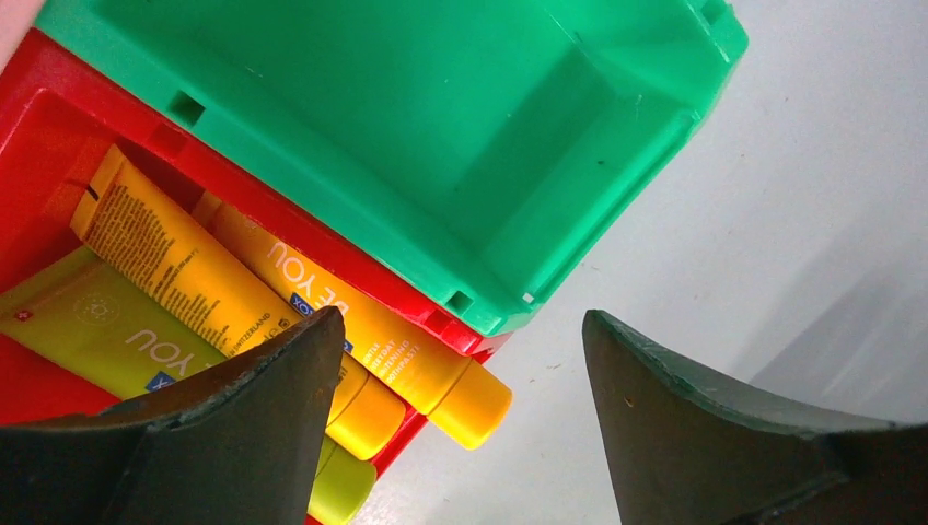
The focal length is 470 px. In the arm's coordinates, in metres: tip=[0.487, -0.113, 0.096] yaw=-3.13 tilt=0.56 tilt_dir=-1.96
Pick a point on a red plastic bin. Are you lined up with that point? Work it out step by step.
Red plastic bin: pixel (49, 103)
Going straight down, the gripper lands at: (462, 323)
Gap right in the image ~ -0.097 m
Gap up in the image ~ 0.068 m
Image right, in the arm's axes = (cos(yaw), sin(yaw)) = (cos(-3.13), sin(-3.13)) = (-1.000, -0.012)
Image up, in the arm's axes = (-sin(yaw), cos(yaw)) = (0.012, -1.000)
Move = gap right * image right + gap up * image up = -0.097 * (-1.000, -0.012) + 0.068 * (0.012, -1.000) = (0.098, -0.067) m
Target = tip + move = (0.487, -0.113) + (0.098, -0.067) = (0.585, -0.180) m
Distance to move = sqrt(0.098**2 + (-0.067)**2) = 0.119 m
Lined up (within 0.02 m)? 0.119 >= 0.02, so no
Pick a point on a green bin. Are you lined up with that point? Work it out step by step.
Green bin: pixel (462, 125)
Going straight down, the gripper lands at: (462, 323)
Gap right in the image ~ 0.018 m
Gap up in the image ~ 0.055 m
Image right, in the arm's axes = (cos(yaw), sin(yaw)) = (cos(-3.13), sin(-3.13)) = (-1.000, -0.012)
Image up, in the arm's axes = (-sin(yaw), cos(yaw)) = (0.012, -1.000)
Move = gap right * image right + gap up * image up = 0.018 * (-1.000, -0.012) + 0.055 * (0.012, -1.000) = (-0.017, -0.055) m
Target = tip + move = (0.487, -0.113) + (-0.017, -0.055) = (0.470, -0.168) m
Distance to move = sqrt((-0.017)**2 + (-0.055)**2) = 0.058 m
Lined up (within 0.02 m)? 0.058 >= 0.02, so no
